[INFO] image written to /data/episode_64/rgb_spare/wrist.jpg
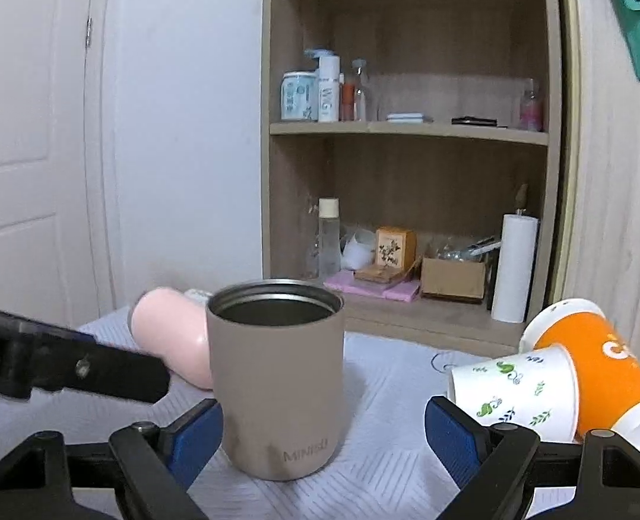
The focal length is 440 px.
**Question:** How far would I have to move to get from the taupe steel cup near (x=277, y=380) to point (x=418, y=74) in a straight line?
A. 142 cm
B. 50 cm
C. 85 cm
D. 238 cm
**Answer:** C

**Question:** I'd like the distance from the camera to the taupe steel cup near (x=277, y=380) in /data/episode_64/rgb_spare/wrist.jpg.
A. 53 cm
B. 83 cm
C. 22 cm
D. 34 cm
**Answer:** C

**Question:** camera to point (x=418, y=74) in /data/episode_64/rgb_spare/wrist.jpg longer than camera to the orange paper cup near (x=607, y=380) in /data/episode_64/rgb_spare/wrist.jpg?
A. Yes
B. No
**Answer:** A

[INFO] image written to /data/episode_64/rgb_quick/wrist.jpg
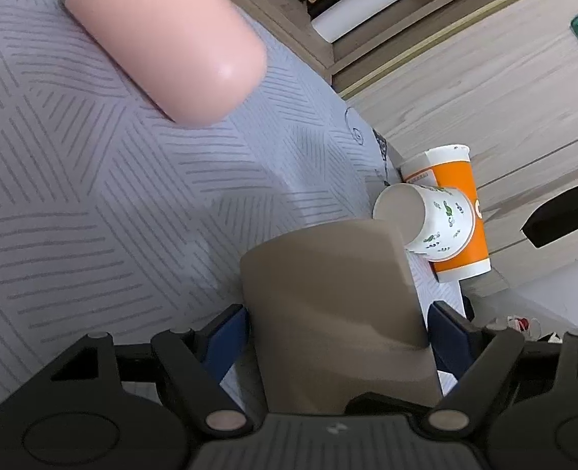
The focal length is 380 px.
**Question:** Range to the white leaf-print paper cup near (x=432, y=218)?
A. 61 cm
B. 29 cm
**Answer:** B

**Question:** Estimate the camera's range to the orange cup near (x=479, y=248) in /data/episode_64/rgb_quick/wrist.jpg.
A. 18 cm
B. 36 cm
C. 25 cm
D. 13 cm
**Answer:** B

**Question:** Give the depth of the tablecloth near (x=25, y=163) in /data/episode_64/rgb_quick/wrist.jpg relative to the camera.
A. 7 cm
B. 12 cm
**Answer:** B

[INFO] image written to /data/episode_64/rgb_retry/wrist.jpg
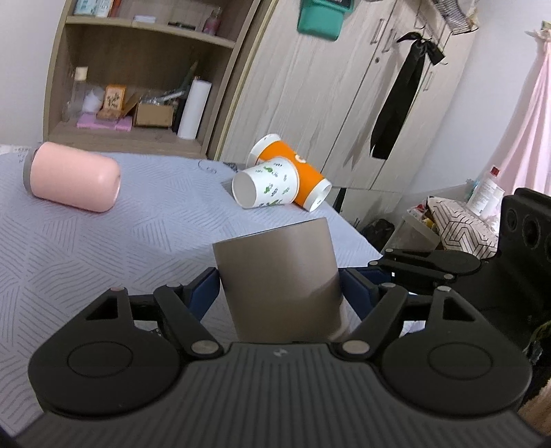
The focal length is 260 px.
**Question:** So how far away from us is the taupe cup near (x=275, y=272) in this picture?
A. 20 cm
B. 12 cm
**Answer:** B

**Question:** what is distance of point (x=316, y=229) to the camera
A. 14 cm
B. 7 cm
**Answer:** A

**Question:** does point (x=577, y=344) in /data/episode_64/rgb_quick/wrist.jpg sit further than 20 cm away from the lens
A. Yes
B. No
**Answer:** B

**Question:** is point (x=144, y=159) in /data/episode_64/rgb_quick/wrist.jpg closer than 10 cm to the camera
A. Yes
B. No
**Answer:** B

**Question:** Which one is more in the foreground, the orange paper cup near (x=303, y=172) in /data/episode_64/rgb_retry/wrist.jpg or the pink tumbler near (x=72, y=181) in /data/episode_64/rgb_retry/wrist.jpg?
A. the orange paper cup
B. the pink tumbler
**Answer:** B

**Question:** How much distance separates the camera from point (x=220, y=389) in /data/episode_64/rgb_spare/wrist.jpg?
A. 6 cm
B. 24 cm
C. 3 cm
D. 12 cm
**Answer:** B

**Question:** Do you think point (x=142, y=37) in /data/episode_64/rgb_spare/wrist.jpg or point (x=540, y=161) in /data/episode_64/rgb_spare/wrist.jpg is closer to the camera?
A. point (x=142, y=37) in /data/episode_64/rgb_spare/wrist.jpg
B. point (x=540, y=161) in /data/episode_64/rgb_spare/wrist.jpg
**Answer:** B

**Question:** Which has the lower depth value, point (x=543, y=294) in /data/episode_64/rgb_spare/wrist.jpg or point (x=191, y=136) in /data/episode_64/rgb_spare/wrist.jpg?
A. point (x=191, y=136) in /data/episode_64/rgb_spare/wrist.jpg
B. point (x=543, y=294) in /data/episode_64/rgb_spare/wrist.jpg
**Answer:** B

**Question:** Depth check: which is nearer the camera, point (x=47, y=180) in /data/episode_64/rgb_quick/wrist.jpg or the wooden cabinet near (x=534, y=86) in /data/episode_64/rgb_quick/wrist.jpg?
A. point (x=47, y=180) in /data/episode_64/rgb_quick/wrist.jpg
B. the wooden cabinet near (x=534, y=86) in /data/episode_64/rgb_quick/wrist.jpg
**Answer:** A

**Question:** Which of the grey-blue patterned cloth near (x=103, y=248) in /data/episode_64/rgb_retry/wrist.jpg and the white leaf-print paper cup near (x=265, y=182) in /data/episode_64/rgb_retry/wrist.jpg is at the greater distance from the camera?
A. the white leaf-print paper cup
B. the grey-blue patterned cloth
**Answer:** A

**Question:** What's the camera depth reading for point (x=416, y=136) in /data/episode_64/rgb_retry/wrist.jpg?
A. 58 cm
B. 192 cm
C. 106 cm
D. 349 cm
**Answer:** C

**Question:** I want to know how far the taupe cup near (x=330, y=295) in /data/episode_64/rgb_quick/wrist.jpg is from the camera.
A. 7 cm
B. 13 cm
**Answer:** B

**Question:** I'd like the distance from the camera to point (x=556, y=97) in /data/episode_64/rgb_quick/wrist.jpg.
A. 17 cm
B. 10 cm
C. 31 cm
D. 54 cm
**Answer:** D

